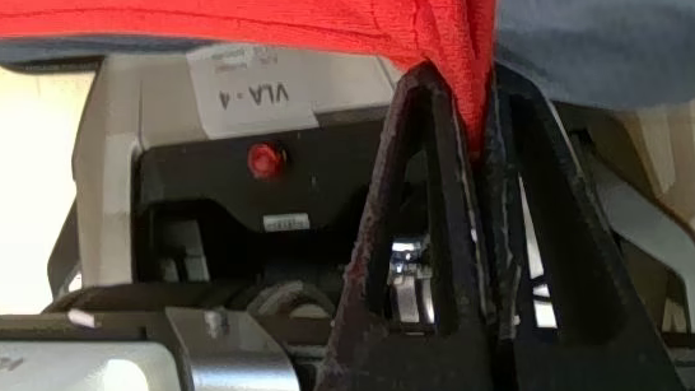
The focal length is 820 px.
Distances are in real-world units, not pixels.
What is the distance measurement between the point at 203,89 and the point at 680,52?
1.388 feet

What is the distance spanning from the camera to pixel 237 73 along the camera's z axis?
0.61 meters

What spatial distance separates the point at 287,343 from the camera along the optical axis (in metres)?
0.36

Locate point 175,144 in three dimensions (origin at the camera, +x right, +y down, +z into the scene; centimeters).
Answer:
(-13.8, -4.2, 66.8)

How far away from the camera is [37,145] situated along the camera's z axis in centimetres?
107.0

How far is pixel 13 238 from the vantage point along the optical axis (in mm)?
1147

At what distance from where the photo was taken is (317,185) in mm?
618

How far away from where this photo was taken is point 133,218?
0.70 meters

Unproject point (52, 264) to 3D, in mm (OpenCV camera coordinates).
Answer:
(-276, 62, 799)

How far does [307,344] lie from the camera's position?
357 millimetres

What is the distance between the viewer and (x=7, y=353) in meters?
0.41

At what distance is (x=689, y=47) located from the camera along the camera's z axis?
0.28m

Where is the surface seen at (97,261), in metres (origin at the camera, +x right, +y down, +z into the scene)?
(-0.215, 0.055, 0.732)
